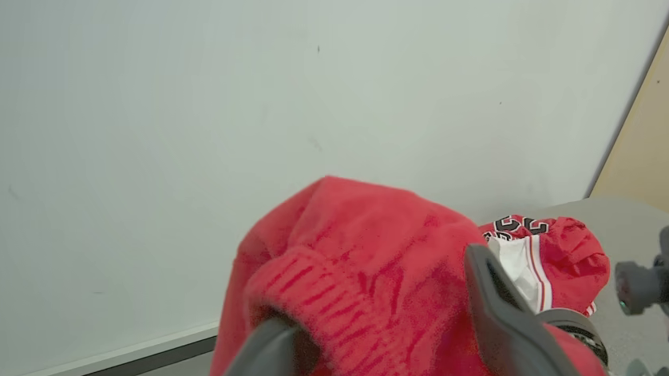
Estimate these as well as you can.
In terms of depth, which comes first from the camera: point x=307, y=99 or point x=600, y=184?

point x=307, y=99

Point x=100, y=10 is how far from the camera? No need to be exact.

20 in

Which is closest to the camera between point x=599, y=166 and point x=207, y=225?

point x=207, y=225

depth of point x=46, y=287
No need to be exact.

24 in

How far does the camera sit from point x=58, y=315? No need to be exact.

24 in

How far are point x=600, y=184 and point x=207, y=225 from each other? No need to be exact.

61 in

